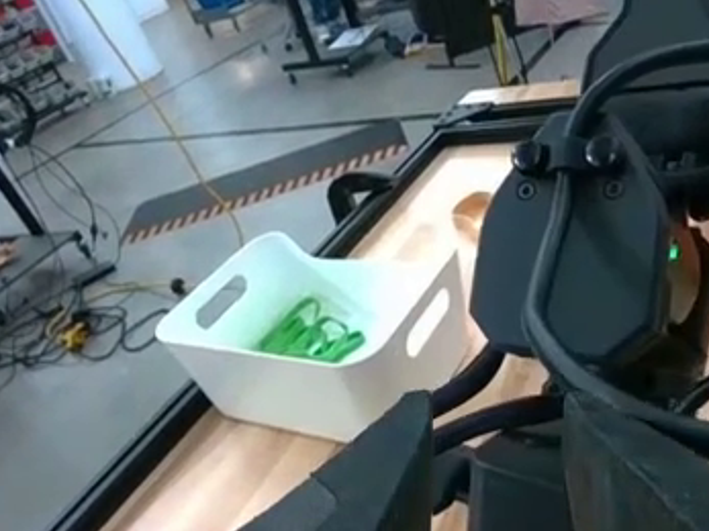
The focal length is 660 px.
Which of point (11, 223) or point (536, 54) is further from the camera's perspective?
point (11, 223)

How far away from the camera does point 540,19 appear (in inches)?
137.23

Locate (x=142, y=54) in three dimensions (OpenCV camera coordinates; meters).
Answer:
(-1.733, -1.744, 5.850)

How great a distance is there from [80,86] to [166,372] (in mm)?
4331

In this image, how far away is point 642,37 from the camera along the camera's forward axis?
0.262 metres

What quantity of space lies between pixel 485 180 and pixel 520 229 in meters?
0.498

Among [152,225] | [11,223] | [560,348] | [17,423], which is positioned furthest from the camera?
[11,223]

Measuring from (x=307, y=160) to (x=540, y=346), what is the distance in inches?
131.79

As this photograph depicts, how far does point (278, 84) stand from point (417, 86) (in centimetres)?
139.9

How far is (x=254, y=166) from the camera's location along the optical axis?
3674mm

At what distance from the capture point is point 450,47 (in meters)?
3.712

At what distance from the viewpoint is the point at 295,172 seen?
3389 millimetres

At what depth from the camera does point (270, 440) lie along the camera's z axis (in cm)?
46.8

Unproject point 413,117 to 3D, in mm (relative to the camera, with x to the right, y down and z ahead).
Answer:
(317, -765, 3474)

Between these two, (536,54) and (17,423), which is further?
(536,54)

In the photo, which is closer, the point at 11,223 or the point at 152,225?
the point at 152,225

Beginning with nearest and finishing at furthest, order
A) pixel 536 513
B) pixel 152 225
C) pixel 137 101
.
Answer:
1. pixel 536 513
2. pixel 152 225
3. pixel 137 101

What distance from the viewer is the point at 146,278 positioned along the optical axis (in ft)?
9.646

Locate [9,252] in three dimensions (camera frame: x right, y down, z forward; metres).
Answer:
(-1.634, -0.056, 3.394)

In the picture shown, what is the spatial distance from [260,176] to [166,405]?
10.018 feet

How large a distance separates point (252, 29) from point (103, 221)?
2985 mm

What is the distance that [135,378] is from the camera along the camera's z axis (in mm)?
2305

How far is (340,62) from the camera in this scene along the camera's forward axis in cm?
463.5
